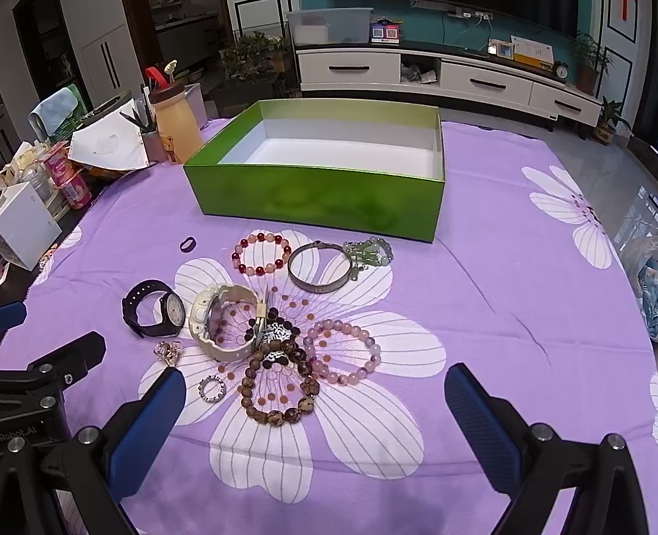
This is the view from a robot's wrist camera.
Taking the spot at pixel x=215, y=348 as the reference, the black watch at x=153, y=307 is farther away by 6.3cm.
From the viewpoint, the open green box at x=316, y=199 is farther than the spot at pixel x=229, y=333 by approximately 5.0cm.
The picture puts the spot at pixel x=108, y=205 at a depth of 41.4cm.
